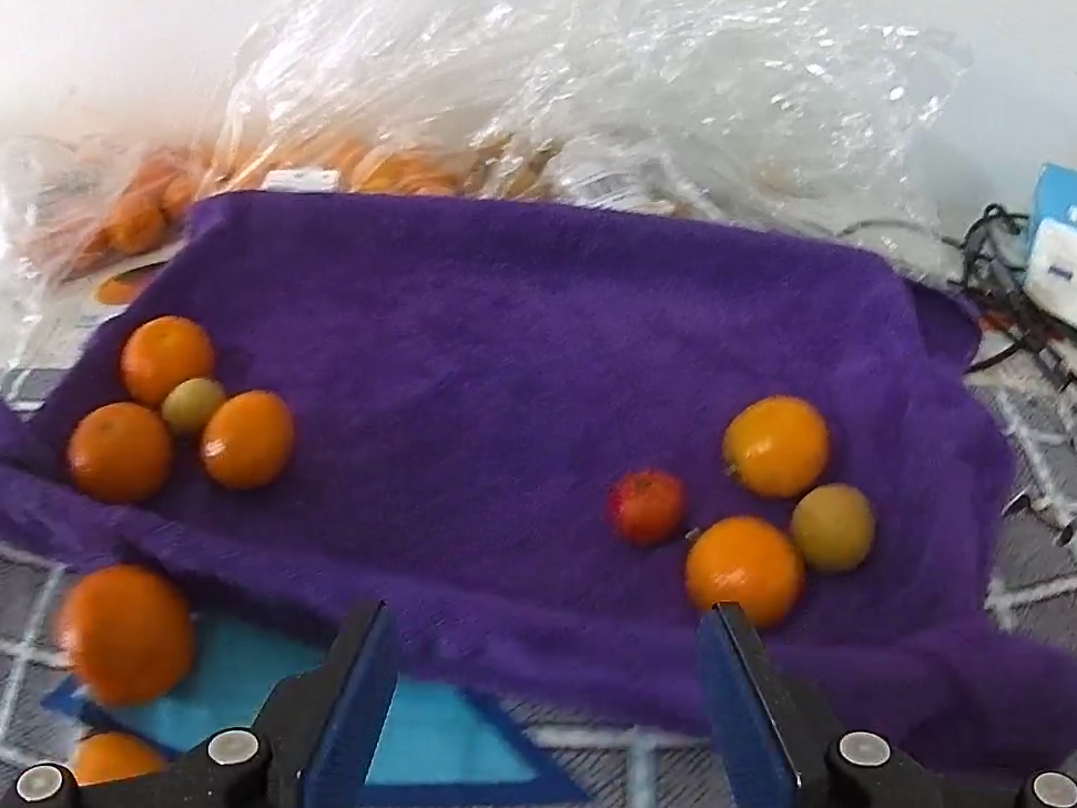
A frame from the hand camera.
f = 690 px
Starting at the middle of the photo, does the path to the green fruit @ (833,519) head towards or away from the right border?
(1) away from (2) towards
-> 2
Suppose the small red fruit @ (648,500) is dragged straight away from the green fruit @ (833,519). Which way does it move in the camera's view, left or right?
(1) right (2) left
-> 2
